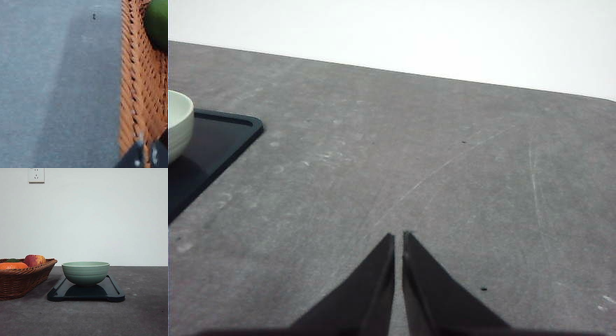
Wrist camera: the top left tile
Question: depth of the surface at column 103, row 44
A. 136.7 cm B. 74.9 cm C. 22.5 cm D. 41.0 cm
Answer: D. 41.0 cm

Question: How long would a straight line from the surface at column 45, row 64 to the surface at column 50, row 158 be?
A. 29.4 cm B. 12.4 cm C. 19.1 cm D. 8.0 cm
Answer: B. 12.4 cm

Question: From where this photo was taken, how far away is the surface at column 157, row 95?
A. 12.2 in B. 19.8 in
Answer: A. 12.2 in

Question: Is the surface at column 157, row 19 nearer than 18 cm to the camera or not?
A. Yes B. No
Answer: B. No

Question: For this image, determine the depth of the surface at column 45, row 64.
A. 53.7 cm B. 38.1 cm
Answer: B. 38.1 cm

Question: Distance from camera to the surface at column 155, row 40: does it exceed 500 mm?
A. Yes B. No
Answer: B. No

